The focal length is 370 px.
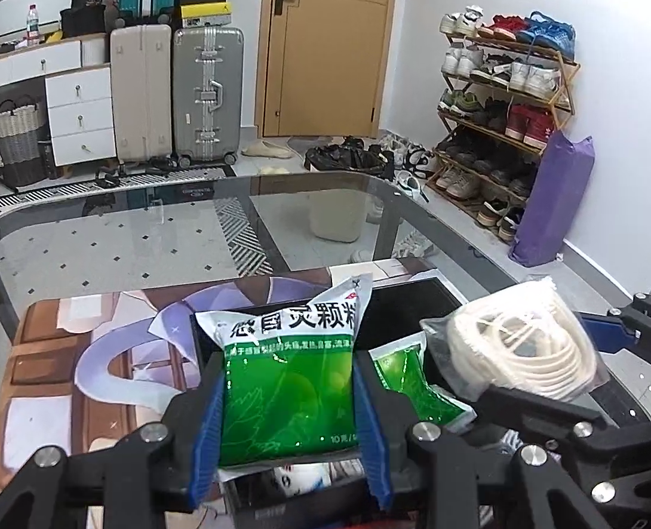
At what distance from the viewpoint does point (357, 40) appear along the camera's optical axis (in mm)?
2210

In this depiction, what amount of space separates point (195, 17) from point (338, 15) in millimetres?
1053

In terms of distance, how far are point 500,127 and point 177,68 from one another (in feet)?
5.041

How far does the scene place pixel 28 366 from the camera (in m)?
0.216

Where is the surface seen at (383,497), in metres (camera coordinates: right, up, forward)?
(0.014, -0.051, 0.068)

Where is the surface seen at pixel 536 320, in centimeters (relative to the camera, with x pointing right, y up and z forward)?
(10.1, -2.6, 15.3)

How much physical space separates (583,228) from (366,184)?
1287mm

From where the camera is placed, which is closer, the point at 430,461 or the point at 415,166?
the point at 430,461

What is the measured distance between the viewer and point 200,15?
4.773 ft

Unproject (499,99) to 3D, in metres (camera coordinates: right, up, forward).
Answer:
(0.869, 0.804, 1.533)

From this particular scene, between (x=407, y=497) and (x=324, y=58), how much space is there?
258.4 cm

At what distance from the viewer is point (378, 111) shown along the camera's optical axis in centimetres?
260.3

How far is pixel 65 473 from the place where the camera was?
0.056 meters

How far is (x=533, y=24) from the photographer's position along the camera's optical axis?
112.6cm

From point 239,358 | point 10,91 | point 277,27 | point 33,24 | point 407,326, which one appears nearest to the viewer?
point 239,358

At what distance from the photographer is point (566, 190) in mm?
1216

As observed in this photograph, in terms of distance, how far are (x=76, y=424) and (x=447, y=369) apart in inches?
9.26

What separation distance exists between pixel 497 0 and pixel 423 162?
1070 mm

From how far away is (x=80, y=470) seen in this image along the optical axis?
0.060 m

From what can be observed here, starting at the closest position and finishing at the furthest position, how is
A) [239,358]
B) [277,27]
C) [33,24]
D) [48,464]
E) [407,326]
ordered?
[48,464] → [239,358] → [407,326] → [33,24] → [277,27]

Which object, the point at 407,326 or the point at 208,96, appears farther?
the point at 208,96

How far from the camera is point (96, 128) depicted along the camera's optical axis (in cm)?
148.2

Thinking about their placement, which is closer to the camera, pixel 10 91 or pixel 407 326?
pixel 407 326
